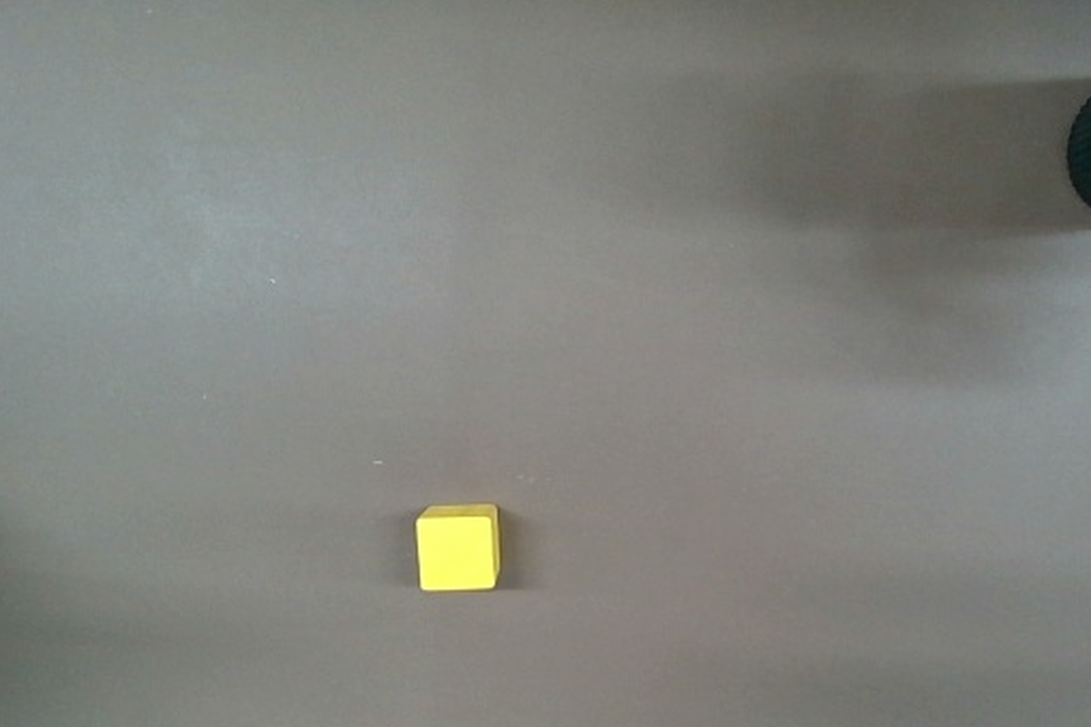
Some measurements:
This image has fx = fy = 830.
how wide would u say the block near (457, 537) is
I'd put it at 5.2 centimetres.
